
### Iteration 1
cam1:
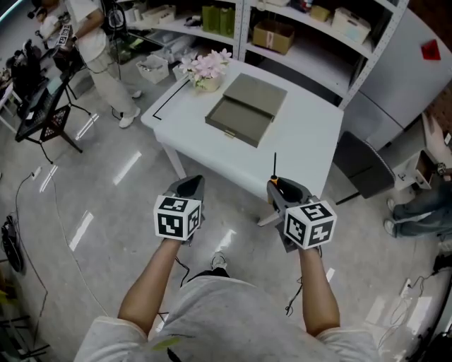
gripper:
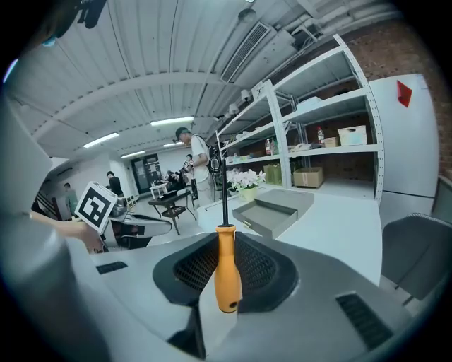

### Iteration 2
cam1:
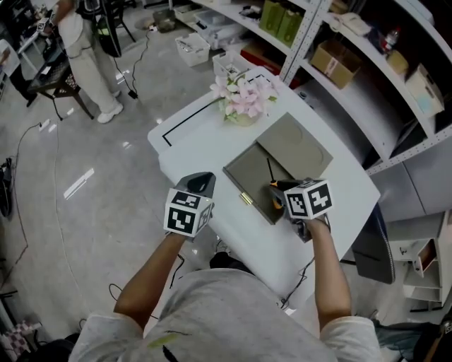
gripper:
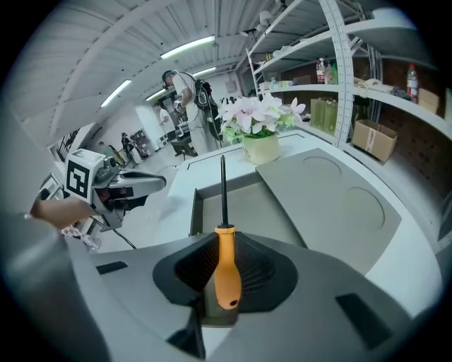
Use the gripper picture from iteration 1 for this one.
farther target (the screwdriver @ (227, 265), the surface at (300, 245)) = surface at (300, 245)
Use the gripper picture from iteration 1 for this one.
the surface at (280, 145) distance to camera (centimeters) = 121.2
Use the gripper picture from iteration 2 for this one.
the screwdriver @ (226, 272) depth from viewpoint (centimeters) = 9.5
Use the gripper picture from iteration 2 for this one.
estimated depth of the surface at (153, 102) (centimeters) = 437.0
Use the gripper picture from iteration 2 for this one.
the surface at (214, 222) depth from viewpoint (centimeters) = 19.7
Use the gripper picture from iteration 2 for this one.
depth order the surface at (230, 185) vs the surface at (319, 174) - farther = surface at (230, 185)
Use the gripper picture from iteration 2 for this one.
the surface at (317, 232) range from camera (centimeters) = 9.7
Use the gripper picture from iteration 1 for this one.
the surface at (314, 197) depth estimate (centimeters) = 49.1
